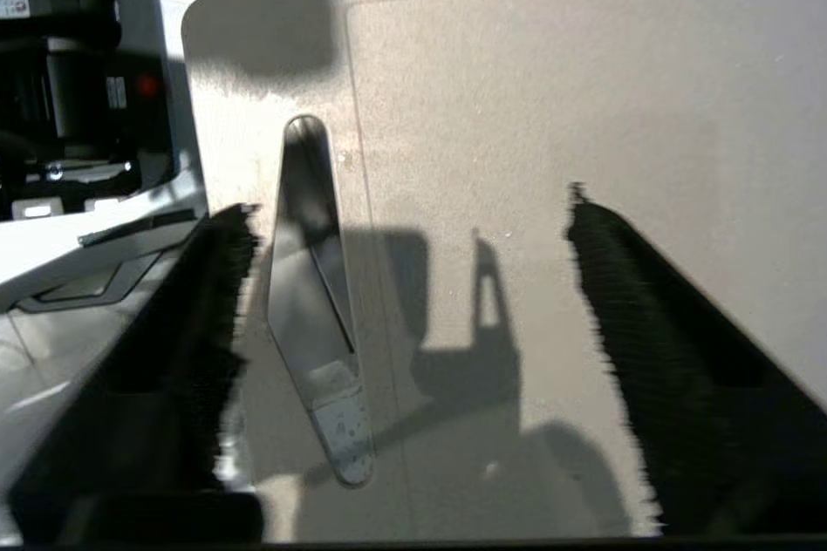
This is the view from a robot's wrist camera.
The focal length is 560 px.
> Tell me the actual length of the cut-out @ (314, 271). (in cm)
Somewhere around 13.3 centimeters.
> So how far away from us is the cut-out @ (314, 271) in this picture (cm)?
I'd estimate 22.5 centimeters.
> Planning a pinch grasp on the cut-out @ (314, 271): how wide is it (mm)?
Close to 32 millimeters.
